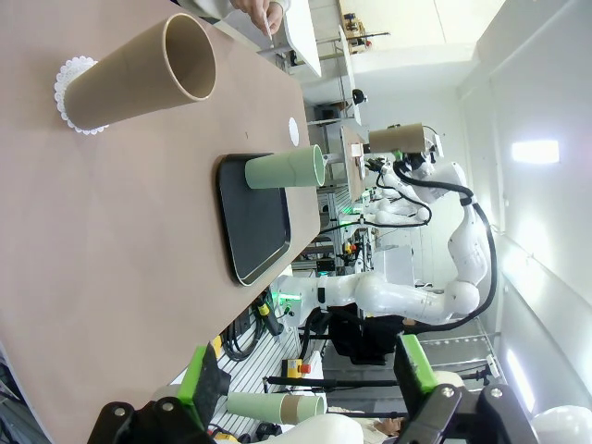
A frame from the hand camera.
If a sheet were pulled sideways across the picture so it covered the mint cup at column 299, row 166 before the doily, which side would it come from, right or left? right
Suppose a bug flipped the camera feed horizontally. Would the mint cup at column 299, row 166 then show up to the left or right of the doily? left
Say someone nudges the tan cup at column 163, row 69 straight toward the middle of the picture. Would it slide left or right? right
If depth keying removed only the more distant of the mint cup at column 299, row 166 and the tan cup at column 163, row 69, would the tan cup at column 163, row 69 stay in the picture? yes
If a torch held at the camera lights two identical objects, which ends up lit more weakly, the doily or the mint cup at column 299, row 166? the mint cup
